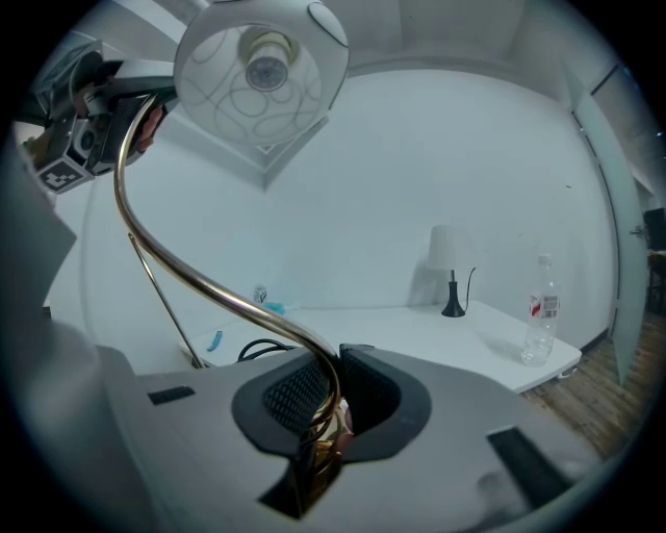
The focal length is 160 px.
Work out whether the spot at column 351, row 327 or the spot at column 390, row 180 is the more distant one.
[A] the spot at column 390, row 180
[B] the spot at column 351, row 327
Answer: A
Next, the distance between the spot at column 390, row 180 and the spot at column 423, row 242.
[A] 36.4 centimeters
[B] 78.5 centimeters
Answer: A
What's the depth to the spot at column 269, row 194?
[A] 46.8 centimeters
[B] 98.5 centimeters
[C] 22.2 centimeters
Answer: B
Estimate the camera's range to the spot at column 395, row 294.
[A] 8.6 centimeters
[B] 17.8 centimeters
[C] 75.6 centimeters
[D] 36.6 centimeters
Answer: C
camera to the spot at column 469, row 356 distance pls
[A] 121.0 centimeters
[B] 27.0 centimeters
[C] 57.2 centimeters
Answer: B
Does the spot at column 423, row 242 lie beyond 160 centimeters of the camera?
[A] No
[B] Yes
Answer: A
